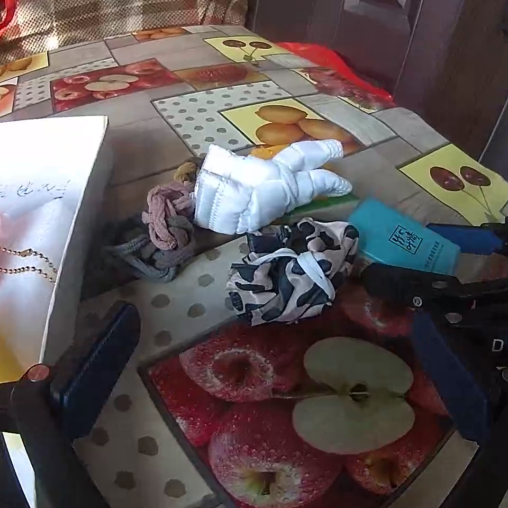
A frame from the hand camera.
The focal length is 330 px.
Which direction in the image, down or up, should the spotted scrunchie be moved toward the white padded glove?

up

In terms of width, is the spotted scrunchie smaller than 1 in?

no

